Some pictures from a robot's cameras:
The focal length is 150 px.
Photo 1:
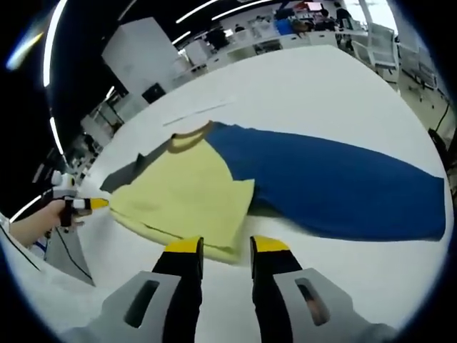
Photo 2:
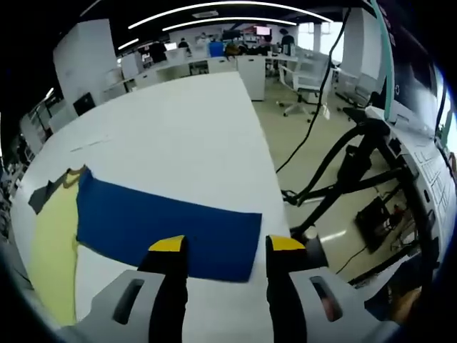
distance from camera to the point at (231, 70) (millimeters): 1767
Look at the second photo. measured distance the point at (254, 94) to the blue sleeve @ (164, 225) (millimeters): 2307
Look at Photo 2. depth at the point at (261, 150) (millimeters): 264
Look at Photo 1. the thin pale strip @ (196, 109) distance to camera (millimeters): 448
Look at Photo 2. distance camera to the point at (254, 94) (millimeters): 2053
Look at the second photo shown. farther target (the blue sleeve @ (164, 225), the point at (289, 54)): point at (289, 54)
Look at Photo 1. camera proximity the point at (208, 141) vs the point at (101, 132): point at (208, 141)
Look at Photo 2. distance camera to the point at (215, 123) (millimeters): 341
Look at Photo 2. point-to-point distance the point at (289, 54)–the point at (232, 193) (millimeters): 3281
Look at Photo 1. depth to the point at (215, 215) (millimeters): 171
